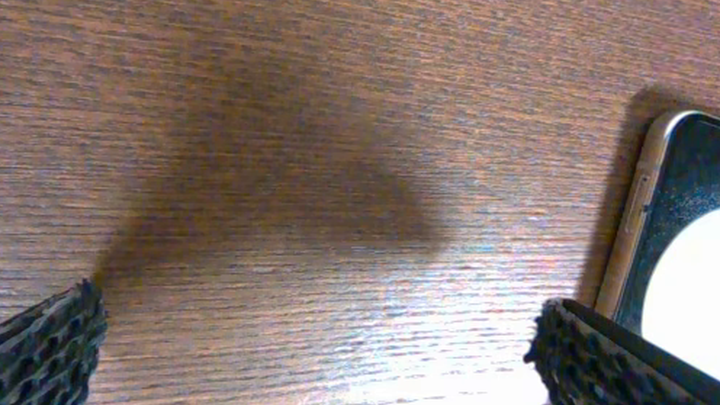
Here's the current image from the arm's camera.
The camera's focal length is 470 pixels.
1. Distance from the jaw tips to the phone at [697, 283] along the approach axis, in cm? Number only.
3.0
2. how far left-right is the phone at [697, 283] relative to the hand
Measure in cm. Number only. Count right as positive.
10.4
